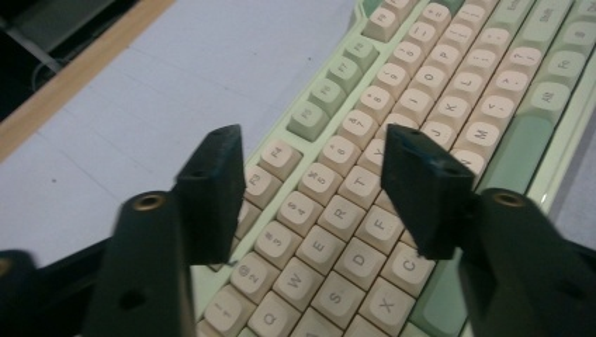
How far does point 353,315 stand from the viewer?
5.10 inches

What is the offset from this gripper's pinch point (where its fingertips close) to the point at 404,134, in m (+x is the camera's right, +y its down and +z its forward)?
(0.030, -0.007, -0.008)

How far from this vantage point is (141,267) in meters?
0.06

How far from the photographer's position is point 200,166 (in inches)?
3.21

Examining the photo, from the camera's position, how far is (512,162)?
0.14 m

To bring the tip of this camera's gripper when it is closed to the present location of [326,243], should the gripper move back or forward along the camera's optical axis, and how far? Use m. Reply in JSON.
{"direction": "forward", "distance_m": 0.034}

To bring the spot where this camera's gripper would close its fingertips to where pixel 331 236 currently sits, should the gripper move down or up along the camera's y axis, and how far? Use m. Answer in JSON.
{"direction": "down", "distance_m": 0.036}

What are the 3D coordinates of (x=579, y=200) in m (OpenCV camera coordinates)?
(0.142, 0.016, 0.152)

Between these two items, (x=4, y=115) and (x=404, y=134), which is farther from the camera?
(x=4, y=115)

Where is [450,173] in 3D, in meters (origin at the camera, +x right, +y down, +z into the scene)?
(0.039, 0.001, 0.077)

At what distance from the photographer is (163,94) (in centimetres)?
26.9

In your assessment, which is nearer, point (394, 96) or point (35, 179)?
point (394, 96)

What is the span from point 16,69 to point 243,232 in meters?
1.61

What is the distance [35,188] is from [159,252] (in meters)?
0.27

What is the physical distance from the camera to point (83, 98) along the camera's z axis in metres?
0.29

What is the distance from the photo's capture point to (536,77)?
16.2 centimetres

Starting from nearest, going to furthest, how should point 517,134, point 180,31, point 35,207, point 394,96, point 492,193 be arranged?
1. point 492,193
2. point 517,134
3. point 394,96
4. point 35,207
5. point 180,31

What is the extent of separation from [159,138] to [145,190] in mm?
46

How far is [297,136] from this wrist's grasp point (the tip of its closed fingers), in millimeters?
70

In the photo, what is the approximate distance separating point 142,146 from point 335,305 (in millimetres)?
198

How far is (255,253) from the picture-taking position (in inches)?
5.76

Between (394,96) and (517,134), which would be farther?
(394,96)

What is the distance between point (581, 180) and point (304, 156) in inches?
5.67

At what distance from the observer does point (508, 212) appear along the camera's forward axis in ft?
0.23

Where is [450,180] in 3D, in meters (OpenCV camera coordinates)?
(0.038, 0.003, 0.076)

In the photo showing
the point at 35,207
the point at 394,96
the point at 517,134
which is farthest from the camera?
the point at 35,207
